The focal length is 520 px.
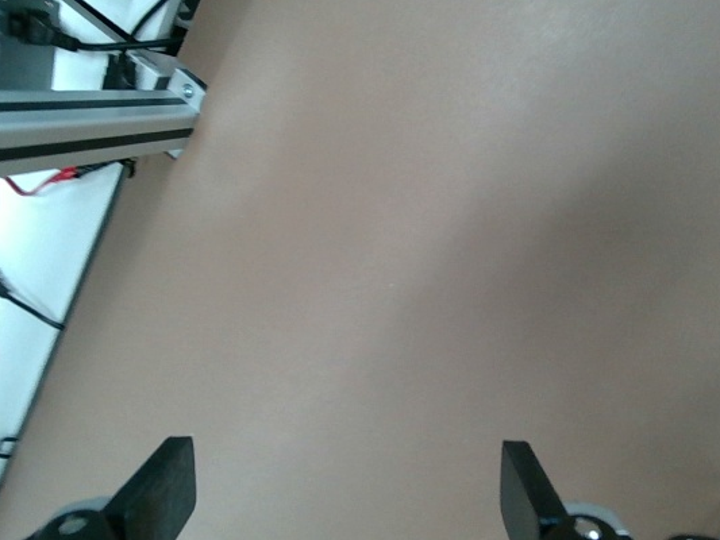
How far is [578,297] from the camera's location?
407mm

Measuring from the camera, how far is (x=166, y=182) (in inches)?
20.31

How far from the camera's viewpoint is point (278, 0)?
419 millimetres

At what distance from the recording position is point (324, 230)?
18.50 inches

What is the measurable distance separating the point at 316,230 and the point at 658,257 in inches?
11.00

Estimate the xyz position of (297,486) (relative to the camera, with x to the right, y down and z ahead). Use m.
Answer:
(-0.068, 0.239, 0.582)

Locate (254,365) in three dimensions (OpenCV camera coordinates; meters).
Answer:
(-0.109, 0.099, 0.549)

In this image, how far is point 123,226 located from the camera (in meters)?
0.553

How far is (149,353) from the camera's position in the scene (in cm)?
59.9

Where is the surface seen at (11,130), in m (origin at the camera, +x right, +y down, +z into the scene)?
(-0.208, -0.084, 0.320)

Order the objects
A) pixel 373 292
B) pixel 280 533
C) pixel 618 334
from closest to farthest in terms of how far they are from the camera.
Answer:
1. pixel 618 334
2. pixel 373 292
3. pixel 280 533

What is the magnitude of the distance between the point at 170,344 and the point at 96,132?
0.272 m

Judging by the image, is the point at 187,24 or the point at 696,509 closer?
the point at 696,509

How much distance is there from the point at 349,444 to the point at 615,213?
1.111 ft

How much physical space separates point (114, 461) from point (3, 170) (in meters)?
0.477

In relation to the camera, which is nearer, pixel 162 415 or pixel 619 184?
pixel 619 184

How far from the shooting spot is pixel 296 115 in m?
0.445

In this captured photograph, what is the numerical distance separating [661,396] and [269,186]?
0.375m

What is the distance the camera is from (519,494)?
125 mm

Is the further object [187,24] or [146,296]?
[146,296]

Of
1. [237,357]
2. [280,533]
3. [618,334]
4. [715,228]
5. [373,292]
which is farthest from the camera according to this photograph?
[280,533]

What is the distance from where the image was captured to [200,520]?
2.164 ft

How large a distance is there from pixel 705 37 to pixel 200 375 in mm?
545
